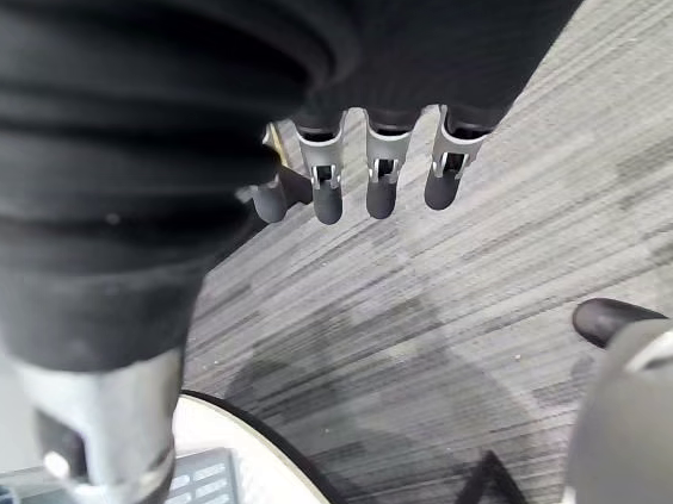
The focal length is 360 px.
Operator: What's the distance from my viewpoint to the surface at (x=473, y=421)? Answer in centimetres.
Robot: 59.3
Operator: What's the distance from my viewpoint to the surface at (x=405, y=143)? Answer in centimetres.
Robot: 16.0
Operator: What's the distance from my viewpoint to the surface at (x=648, y=112)? Answer in centimetres.
Robot: 55.0
Operator: What's the distance from my viewpoint to the surface at (x=394, y=452)? Answer in centimetres.
Robot: 64.4
Operator: What's the distance from my viewpoint to the surface at (x=526, y=443)? Answer in centimetres.
Robot: 55.4
Operator: What's the distance from my viewpoint to the surface at (x=273, y=347)? Answer in centimetres.
Robot: 80.2
